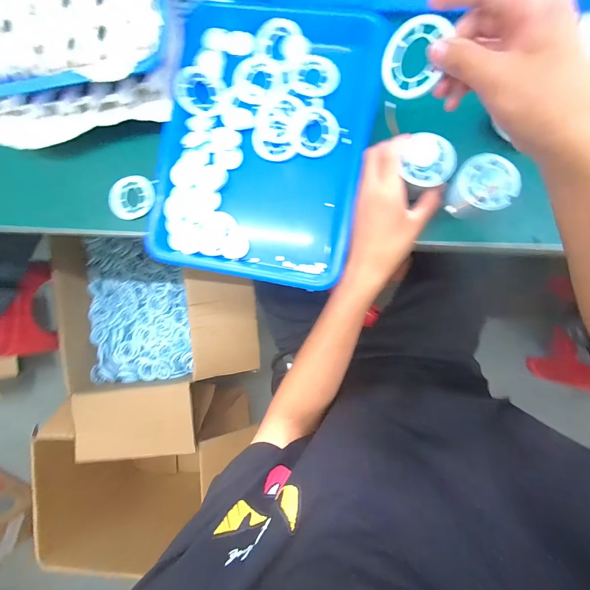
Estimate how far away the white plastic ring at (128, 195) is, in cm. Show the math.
Opposite edges: (108, 197), (155, 197)
True size ≈ 6.6 cm
Apparent size = 155 − 108 = 47 px
Focal length ≈ 280 px
Depth = focal length × true size / apparent size = 280 × 6.6 / 47 = 39.3 cm
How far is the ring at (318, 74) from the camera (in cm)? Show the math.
Opposite edges: (289, 77), (340, 77)
True size ≈ 6.4 cm
Apparent size = 340 − 289 = 51 px
Depth = focal length × true size / apparent size = 280 × 6.4 / 51 = 35.1 cm
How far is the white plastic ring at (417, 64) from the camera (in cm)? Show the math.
Opposite edges: (428, 13), (403, 100)
True size ≈ 8.0 cm
Apparent size = √((428 − 403)² + (100 − 13)²) = 91 px
Depth = focal length × true size / apparent size = 280 × 8.0 / 91 = 24.6 cm
